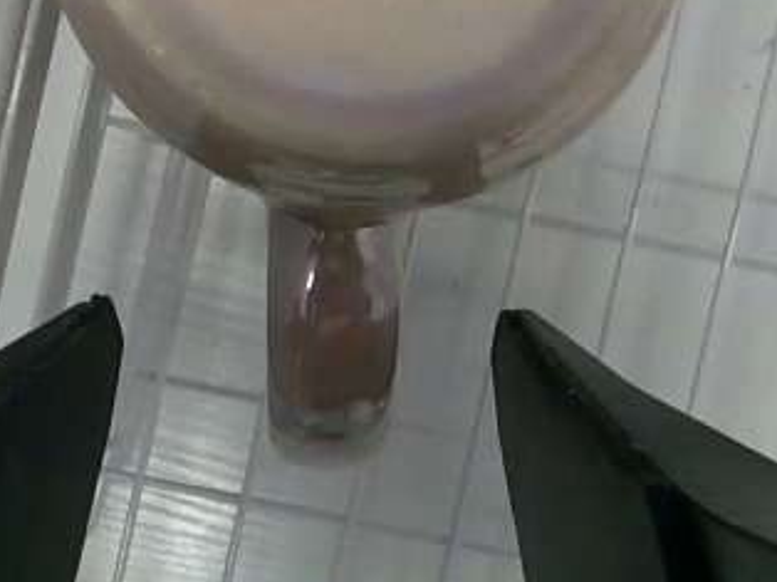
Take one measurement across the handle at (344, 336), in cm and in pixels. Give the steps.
Physical span ≈ 1.9 cm
Edge pixels: (267, 333), (398, 339)
Apparent span = sqrt((398 - 267)^2 + (339 - 333)^2) = 131 px
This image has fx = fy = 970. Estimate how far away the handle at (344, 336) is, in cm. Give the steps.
Distance = focal length * physical span / apparent span = 970 * 1.9 / 131 = 14.1 cm
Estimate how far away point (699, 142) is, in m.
0.284
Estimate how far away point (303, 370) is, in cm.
14.1
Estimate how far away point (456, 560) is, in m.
0.285
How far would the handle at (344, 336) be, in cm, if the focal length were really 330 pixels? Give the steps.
Distance = focal length * physical span / apparent span = 330 * 1.9 / 131 = 4.8 cm
